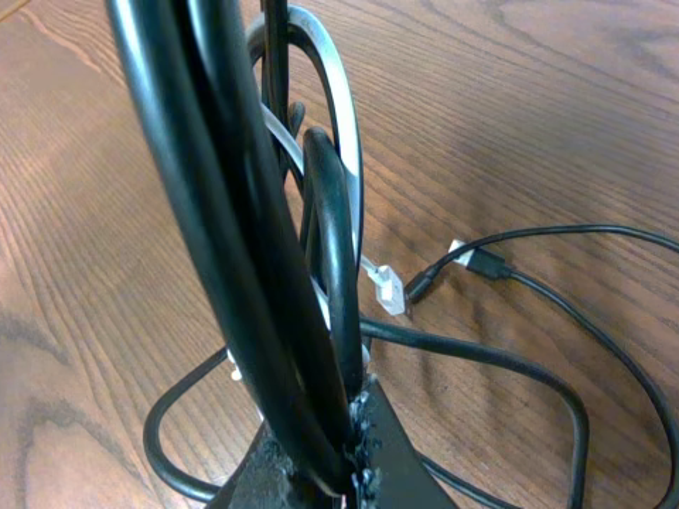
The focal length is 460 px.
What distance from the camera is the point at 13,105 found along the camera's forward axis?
0.494m

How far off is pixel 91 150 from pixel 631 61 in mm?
445

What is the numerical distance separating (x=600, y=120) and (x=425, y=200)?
4.94 inches

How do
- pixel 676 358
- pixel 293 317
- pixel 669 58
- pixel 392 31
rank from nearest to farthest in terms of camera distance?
pixel 293 317
pixel 676 358
pixel 669 58
pixel 392 31

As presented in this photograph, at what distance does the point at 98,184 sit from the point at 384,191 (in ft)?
0.824

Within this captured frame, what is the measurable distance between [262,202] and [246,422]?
0.227 m

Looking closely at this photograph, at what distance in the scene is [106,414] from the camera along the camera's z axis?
0.273 m

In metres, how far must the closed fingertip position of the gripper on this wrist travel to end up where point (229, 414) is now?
0.180

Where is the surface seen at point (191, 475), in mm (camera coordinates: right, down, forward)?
(-80, 119, 243)

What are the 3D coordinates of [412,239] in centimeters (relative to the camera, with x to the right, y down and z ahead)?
(4.5, -0.9, 28.9)

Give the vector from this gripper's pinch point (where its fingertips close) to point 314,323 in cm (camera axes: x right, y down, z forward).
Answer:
(0.1, -2.5, -3.2)

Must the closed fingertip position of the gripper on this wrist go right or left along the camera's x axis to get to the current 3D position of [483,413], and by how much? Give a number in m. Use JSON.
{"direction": "right", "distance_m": 0.075}

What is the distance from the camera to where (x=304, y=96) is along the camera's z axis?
1.258 ft

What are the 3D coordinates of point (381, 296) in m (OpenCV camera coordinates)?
(0.024, 0.024, 0.269)

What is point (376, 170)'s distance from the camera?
325 millimetres

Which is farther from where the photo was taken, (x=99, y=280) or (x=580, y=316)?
(x=99, y=280)

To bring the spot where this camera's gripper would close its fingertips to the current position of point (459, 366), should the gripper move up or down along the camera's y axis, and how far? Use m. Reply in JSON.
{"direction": "down", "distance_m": 0.024}

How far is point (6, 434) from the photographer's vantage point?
0.281m

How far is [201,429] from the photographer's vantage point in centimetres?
25.6

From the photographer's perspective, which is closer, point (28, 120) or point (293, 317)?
point (293, 317)

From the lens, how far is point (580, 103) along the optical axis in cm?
31.5

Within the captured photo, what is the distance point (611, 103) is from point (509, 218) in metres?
0.114

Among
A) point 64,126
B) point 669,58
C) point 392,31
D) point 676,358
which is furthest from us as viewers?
point 64,126

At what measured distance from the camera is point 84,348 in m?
0.302

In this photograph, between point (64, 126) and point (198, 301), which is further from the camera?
point (64, 126)

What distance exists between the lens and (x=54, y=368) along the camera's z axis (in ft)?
0.980

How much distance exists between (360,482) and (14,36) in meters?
0.753
